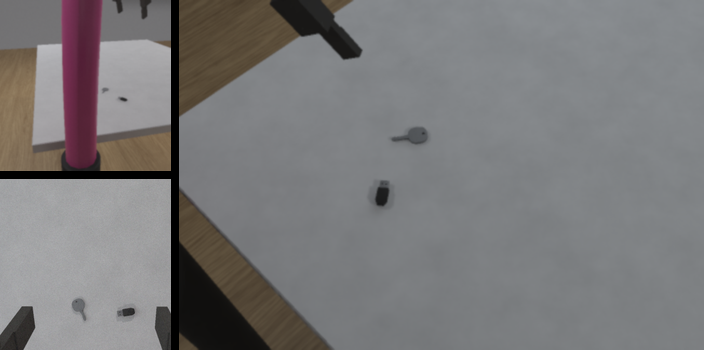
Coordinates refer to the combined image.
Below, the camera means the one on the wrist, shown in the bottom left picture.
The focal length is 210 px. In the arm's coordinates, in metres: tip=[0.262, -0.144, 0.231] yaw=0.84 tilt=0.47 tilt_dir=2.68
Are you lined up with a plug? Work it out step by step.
Plug: at (126, 312)
Spot straight below the gripper: (121, 299)
Gap right in the picture ≈ 0.010 m
Gap up in the picture ≈ -0.026 m
Picture right, in the arm's axes = (cos(yaw), sin(yaw)) = (cos(0.84), sin(0.84)) = (0.667, 0.745)
Picture up, in the arm's axes = (-sin(yaw), cos(yaw)) = (-0.745, 0.667)
Move = gap right × picture right + gap up × picture up = 0.010 × (0.667, 0.745) + (-0.026) × (-0.745, 0.667) = (0.026, -0.010) m
Target = tip + move = (0.262, -0.144) + (0.026, -0.010) = (0.288, -0.154) m
Length of the move = √(0.026² + (-0.010)²) = 0.028 m
Lined up (within 0.02 m)? 0.028 ≥ 0.02, so no
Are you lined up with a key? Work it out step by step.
Key: at (79, 307)
Spot straight below the gripper: (121, 299)
Gap right in the picture ≈ -0.092 m
Gap up in the picture ≈ -0.016 m
Picture right, in the arm's axes = (cos(yaw), sin(yaw)) = (cos(0.84), sin(0.84)) = (0.667, 0.745)
Picture up, in the arm's axes = (-sin(yaw), cos(yaw)) = (-0.745, 0.667)
Move = gap right × picture right + gap up × picture up = -0.092 × (0.667, 0.745) + (-0.016) × (-0.745, 0.667) = (-0.049, -0.079) m
Target = tip + move = (0.262, -0.144) + (-0.049, -0.079) = (0.213, -0.223) m
Length of the move = √((-0.049)² + (-0.079)²) = 0.093 m
Lined up (within 0.02 m)? 0.093 ≥ 0.02, so no
